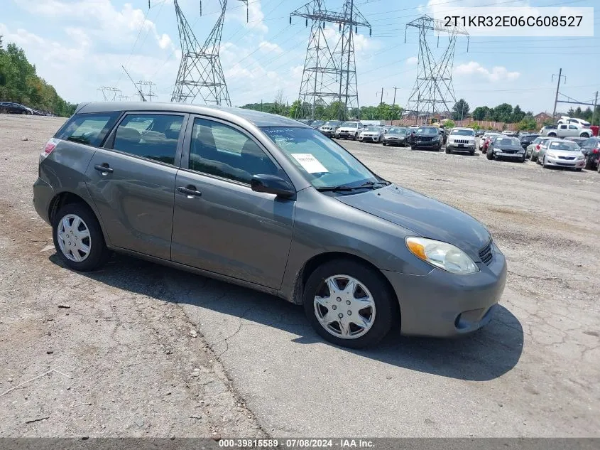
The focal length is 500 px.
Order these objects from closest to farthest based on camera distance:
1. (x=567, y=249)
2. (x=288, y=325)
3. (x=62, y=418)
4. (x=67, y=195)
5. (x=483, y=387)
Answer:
(x=62, y=418) → (x=483, y=387) → (x=288, y=325) → (x=67, y=195) → (x=567, y=249)

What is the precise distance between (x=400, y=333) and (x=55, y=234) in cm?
365

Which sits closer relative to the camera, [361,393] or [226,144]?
[361,393]

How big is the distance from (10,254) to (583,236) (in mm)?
8435

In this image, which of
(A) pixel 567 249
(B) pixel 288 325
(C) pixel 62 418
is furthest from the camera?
(A) pixel 567 249

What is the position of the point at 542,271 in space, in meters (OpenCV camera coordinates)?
(2.96, 0.57, 6.05)

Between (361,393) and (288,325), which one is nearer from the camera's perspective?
(361,393)

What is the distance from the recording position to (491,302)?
3.72 m

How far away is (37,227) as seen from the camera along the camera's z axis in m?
6.61

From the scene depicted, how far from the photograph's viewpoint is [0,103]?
62.0 m

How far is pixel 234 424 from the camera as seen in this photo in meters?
2.83

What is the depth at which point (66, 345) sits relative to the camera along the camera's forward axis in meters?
3.62

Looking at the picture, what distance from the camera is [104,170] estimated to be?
4.77 metres

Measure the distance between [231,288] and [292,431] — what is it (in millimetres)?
2242

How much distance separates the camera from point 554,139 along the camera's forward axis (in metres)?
25.0

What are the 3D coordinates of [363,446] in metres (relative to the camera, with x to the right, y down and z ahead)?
(0.35, 1.20, 2.70)

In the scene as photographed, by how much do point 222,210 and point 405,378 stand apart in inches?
76.8

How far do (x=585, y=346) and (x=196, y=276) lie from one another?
361cm

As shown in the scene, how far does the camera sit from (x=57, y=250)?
5273mm

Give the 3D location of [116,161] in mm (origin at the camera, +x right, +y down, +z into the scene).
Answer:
(-1760, -612, 4750)

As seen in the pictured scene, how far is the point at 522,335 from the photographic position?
4.22m

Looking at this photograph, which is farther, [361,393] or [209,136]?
[209,136]

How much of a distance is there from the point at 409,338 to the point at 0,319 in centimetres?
329
